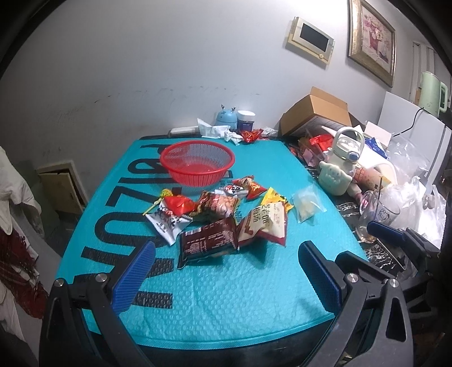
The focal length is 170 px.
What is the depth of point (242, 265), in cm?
25.5
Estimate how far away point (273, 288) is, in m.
0.22
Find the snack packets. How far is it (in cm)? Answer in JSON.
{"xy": [226, 223], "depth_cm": 25.9}
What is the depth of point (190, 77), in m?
0.55
